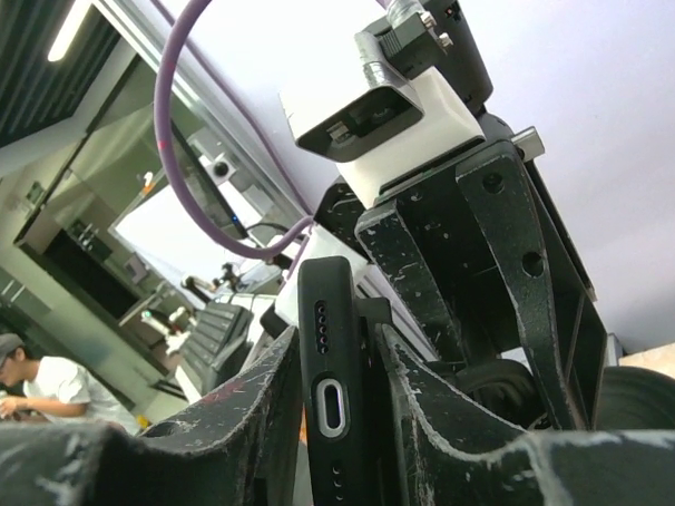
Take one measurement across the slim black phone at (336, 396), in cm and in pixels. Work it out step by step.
True size ≈ 1.4 cm
Edges: (305, 399), (367, 394)
Apparent size = √((367 - 305)² + (399 - 394)²) = 62 px
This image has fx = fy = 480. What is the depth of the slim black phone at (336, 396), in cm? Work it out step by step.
Distance from the camera = focal length · true size / apparent size = 480 · 1.4 / 62 = 10.8 cm
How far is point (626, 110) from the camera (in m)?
0.562
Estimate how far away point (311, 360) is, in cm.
11.0
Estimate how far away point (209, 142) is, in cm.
75.6
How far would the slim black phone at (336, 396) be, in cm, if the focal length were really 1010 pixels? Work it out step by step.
Distance from the camera = focal length · true size / apparent size = 1010 · 1.4 / 62 = 22.8 cm
